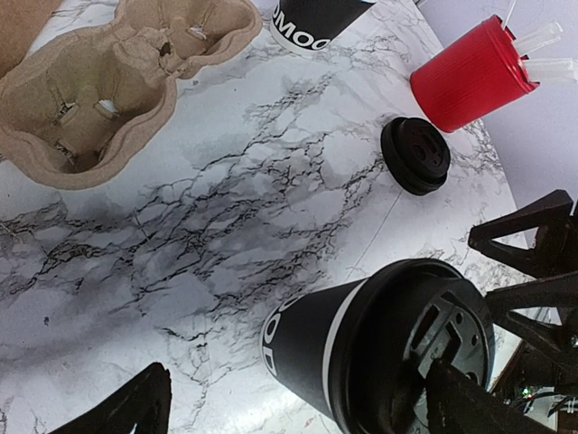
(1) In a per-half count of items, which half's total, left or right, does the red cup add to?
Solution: Right.
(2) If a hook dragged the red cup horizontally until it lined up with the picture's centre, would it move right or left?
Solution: Left.
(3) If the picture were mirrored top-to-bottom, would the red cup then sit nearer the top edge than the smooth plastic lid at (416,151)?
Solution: No.
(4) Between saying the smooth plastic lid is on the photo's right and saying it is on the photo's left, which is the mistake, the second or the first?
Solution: The second.
